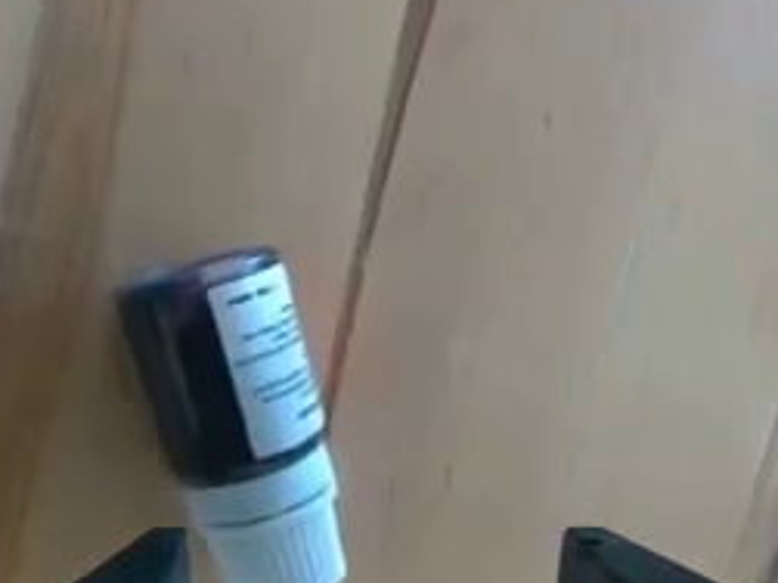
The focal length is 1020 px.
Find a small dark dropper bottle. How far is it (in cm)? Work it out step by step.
Position in the image: (234, 438)
Edge pixels: (177, 477), (327, 437)
Size in pixels = √((327 - 177)² + (477 - 437)²) = 155 px
Actual size ≈ 1.8 cm
Distance = focal length × actual size / size in pixels = 1020 × 1.8 / 155 = 11.8 cm
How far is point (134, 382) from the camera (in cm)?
12.4
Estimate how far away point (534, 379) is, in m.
0.142
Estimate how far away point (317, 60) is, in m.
0.126
